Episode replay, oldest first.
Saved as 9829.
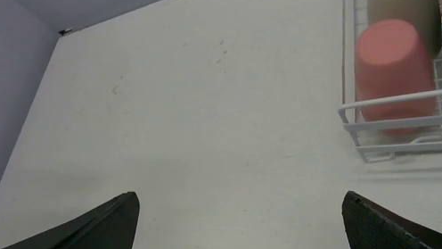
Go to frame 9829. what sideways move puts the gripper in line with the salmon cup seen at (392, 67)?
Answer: 13.1 cm right
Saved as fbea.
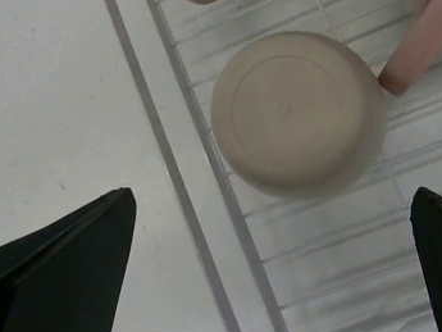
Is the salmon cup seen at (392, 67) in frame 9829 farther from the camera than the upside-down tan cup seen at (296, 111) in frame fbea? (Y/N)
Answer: Y
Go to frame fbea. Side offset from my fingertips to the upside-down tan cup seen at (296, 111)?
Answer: 0.9 cm right
